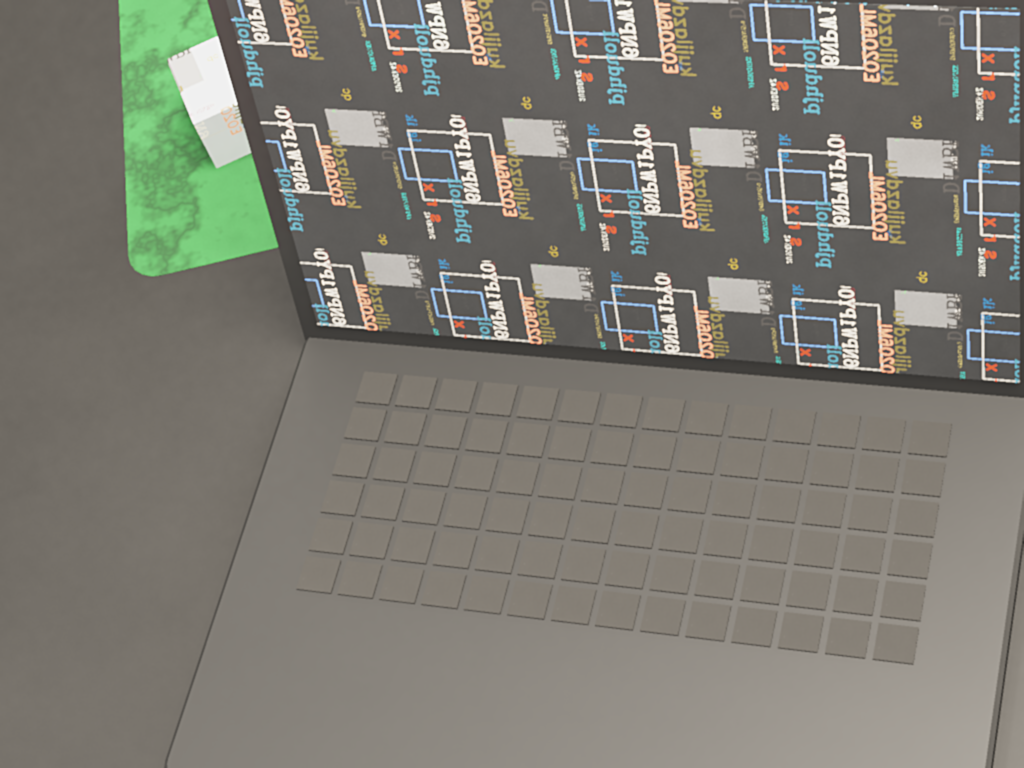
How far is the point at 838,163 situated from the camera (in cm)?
88.1

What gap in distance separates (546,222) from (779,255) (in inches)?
3.89

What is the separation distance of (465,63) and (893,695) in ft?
0.986

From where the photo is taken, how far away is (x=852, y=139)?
0.871 m

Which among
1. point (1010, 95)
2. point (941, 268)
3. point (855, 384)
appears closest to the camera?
point (1010, 95)

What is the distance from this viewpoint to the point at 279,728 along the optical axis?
36.67 inches

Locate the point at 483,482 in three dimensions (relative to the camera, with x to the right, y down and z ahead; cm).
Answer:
(-1.2, 4.2, 97.4)

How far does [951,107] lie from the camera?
848mm

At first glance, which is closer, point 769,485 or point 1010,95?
point 1010,95

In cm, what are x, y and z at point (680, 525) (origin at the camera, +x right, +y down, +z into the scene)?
(7.0, 5.9, 94.1)

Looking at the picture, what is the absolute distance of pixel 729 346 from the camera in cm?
96.6

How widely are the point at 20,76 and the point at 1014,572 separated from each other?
59.2 cm

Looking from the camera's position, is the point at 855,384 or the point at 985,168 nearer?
the point at 985,168

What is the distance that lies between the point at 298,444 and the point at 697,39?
0.895 feet

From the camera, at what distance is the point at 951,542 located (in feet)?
2.990

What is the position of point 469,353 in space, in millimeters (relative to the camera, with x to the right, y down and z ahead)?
(-19, -14, 1014)

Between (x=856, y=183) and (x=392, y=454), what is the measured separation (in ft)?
0.794

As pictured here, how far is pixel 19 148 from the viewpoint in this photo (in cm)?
116.0

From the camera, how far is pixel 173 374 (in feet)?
3.474

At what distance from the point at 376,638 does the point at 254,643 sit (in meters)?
0.054

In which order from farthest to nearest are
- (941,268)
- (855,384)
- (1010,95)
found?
(855,384) > (941,268) > (1010,95)

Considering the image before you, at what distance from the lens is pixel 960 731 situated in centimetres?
86.7
